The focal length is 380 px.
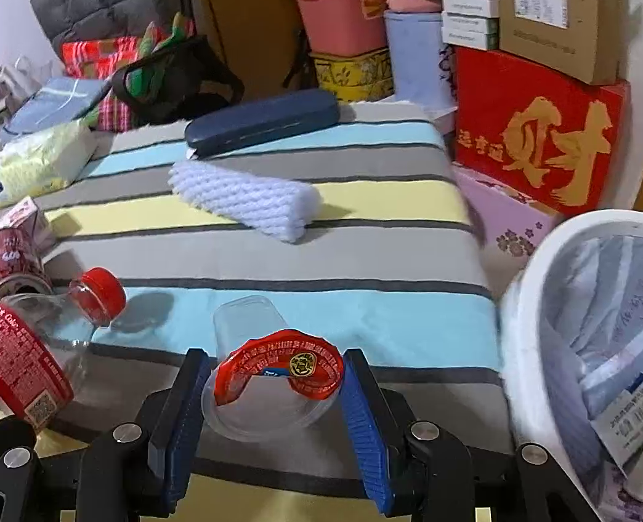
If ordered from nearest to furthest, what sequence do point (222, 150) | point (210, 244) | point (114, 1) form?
1. point (210, 244)
2. point (222, 150)
3. point (114, 1)

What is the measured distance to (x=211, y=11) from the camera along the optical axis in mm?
770

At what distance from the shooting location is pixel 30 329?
0.398ft

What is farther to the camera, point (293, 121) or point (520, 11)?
point (520, 11)

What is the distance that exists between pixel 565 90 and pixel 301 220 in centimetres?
67.3

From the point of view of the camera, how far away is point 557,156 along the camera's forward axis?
2.176 ft

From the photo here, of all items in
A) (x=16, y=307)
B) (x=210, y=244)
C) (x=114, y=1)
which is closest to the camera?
(x=16, y=307)

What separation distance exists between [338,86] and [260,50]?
0.777 feet

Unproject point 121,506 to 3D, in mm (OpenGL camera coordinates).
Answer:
(-34, -44, -50)

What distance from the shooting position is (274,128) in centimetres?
32.4

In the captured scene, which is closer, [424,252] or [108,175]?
[424,252]

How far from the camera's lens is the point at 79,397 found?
155 mm

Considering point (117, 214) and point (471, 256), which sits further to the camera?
point (117, 214)

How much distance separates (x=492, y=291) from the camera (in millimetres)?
186

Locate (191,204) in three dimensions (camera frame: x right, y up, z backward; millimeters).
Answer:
(-94, 42, -261)

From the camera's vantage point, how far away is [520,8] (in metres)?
0.538

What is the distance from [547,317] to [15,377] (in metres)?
0.296

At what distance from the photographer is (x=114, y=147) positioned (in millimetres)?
385

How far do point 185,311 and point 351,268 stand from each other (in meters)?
0.092

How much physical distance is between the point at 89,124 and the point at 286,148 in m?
0.506

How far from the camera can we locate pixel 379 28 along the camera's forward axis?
84.3 cm

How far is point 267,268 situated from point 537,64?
708 millimetres

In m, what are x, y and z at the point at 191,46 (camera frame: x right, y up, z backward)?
(-0.261, 0.458, -0.674)
